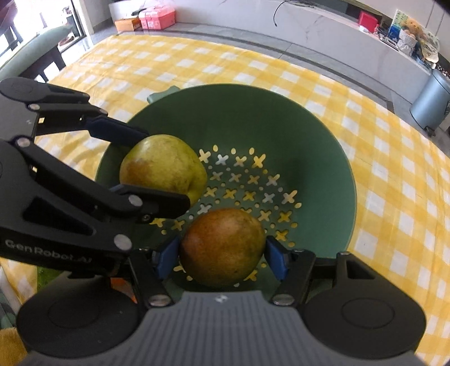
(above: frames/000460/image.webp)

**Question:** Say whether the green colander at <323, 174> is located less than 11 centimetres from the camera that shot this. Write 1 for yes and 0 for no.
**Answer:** 0

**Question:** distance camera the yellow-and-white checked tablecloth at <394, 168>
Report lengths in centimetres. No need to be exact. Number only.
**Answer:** 23

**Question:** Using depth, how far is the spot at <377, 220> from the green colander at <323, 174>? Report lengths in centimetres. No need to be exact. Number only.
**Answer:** 12

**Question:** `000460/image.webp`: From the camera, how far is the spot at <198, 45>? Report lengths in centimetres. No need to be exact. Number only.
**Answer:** 38

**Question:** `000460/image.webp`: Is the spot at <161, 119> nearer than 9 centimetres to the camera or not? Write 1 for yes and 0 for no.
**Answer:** 0

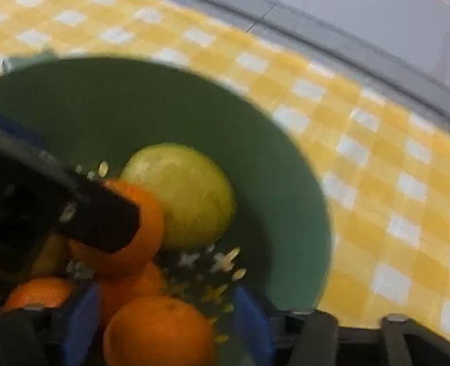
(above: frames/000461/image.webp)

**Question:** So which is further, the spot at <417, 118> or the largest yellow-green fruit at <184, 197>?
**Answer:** spot at <417, 118>

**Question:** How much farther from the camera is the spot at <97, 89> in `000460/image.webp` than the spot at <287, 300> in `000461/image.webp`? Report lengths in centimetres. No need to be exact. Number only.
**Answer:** 14

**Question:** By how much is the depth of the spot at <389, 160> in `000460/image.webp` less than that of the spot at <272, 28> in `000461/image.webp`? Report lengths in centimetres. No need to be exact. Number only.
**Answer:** 115

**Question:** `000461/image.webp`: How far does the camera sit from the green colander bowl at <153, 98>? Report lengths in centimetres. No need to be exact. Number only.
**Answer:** 25

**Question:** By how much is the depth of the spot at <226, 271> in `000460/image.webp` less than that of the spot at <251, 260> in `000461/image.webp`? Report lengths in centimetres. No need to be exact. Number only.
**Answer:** 13

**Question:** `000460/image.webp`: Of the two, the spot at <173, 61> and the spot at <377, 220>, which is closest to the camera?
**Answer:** spot at <377, 220>

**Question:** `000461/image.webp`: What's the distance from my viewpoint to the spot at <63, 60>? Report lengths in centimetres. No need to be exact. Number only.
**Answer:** 23

